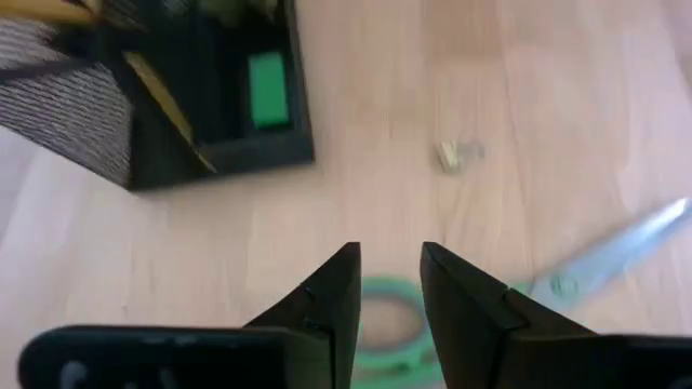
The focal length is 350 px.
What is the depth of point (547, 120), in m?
0.193
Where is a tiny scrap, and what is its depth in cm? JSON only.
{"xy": [452, 155], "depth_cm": 18.9}
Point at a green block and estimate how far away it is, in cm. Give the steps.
Pixel: (266, 89)
Opposite edges: (250, 91), (286, 88)
Size in pixels = sqrt((286 - 250)**2 + (91 - 88)**2) = 36 px
Real size ~ 2.1 cm
Depth = focal length * real size / size in pixels = 350 * 2.1 / 36 = 20.4 cm
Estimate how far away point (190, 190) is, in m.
0.190
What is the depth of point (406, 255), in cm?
17.3
